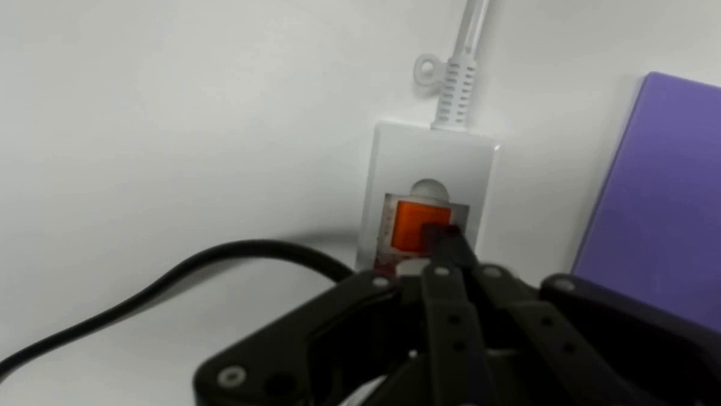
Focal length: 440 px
Relative to the camera, is point <396, 171> nearer than point <68, 395>? True or false? True
Relative to the camera, is point <353, 192> nearer than point <466, 57>? True or false? False
how far away is point <147, 99> from the camera in this shot
[cm] Round it. Number only. 21
How far away does point <123, 14> sit from the point where this was shot in cm? Round it. Number only. 20
What distance is point <518, 61> from the camera at in cm? Round it. Number only. 20
